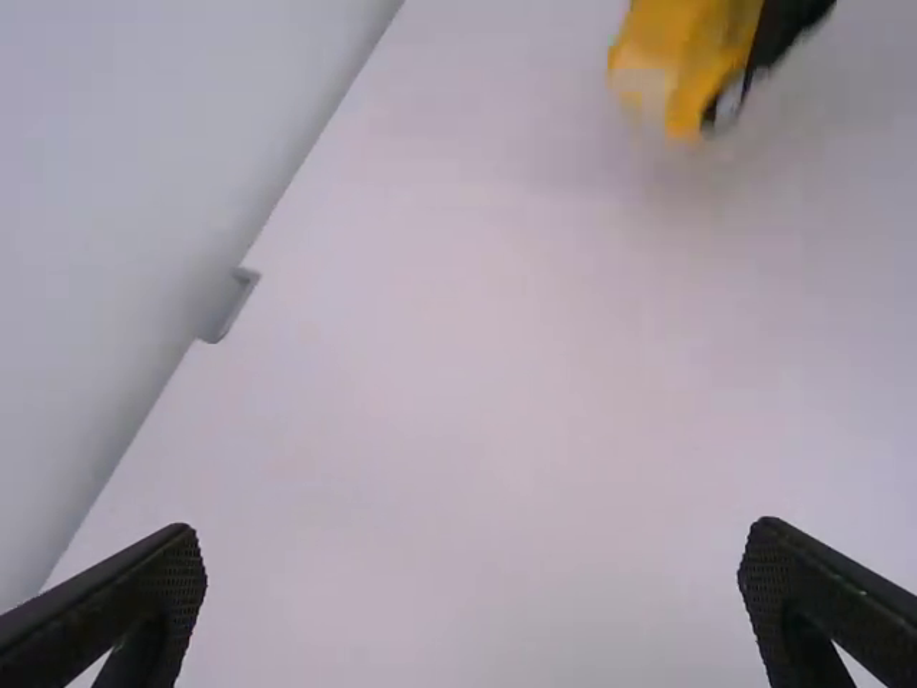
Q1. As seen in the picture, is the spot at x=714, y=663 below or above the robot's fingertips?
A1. below

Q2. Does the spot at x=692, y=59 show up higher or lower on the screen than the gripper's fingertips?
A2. higher

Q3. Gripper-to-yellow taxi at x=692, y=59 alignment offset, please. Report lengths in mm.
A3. right 89 mm, then up 79 mm

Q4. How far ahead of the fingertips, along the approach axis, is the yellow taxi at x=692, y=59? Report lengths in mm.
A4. 182 mm

